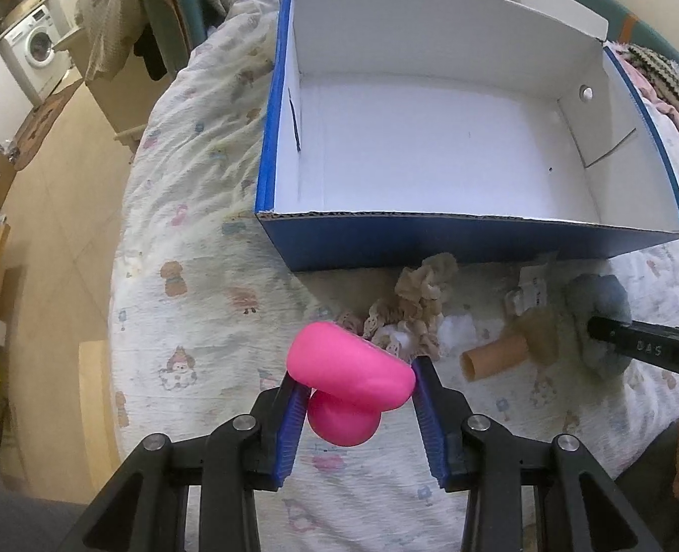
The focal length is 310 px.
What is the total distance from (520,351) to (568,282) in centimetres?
9.7

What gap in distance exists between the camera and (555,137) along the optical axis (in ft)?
0.887

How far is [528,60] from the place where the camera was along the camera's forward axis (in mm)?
233

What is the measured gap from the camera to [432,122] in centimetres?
26.9

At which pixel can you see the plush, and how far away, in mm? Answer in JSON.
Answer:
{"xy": [598, 297], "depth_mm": 192}

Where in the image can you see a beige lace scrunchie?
(414, 302)

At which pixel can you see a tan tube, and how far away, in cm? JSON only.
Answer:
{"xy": [490, 360], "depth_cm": 20.1}

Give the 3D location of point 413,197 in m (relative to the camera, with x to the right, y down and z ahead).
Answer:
(0.061, -0.066, 0.251)

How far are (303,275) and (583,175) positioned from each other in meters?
0.328

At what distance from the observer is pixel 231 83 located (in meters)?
0.295

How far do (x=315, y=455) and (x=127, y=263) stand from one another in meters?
0.236

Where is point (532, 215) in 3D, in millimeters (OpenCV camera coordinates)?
(181, -59, 250)

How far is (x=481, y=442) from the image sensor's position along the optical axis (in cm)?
6.5

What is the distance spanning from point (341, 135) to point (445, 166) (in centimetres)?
10.0

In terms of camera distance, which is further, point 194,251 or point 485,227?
point 194,251

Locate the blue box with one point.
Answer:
(465, 246)

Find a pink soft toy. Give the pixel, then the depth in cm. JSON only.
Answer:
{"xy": [349, 372], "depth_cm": 8.9}

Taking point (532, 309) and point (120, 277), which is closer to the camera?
point (532, 309)

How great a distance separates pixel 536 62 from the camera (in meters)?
0.232

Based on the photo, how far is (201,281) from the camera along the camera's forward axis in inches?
8.73

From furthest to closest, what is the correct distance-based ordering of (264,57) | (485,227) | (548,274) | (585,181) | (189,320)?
1. (264,57)
2. (585,181)
3. (548,274)
4. (189,320)
5. (485,227)

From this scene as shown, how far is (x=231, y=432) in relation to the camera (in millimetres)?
73

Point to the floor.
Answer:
(51, 190)
